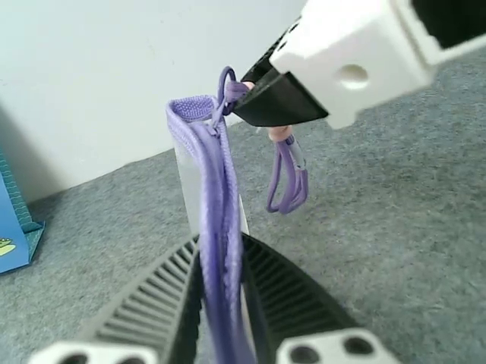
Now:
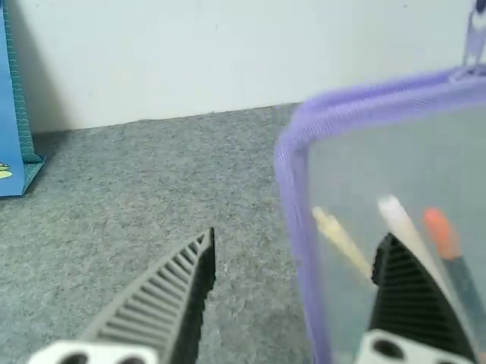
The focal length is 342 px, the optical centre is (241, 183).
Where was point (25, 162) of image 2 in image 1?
[26, 232]
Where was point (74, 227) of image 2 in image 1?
[84, 282]
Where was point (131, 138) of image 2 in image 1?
[121, 183]
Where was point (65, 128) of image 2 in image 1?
[58, 190]
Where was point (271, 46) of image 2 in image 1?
[230, 65]
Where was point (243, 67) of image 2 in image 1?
[209, 90]
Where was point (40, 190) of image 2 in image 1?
[45, 255]
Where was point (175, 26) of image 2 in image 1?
[136, 70]
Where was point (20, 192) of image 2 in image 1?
[27, 261]
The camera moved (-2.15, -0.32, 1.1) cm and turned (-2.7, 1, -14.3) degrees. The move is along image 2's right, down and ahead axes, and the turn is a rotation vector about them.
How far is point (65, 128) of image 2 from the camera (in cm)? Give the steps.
In image 1: (58, 190)
Lens distortion: small
With the camera's turn undone = (58, 190) rotated by (2.7, -1, 14.3) degrees = (56, 127)
Disparity in x = 56 - 65 = -9 px, too small to triangulate
Depth ≈ 53.4 cm
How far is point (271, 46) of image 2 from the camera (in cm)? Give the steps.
In image 1: (230, 65)
Lens distortion: small
With the camera's turn undone = (230, 65) rotated by (2.7, -1, 14.3) degrees = (256, 47)
Disparity in x = 256 - 271 = -15 px
Pixels from centre = 256 - 241 = 15 px
Depth = (focal length × move right - pixels from centre × move ahead) / disparity = (342 × (-2.15) - 15 × 1.1) / (-15) = (-735.3 - 16.5) / (-15) = -751.8 / (-15) = 50.1 cm
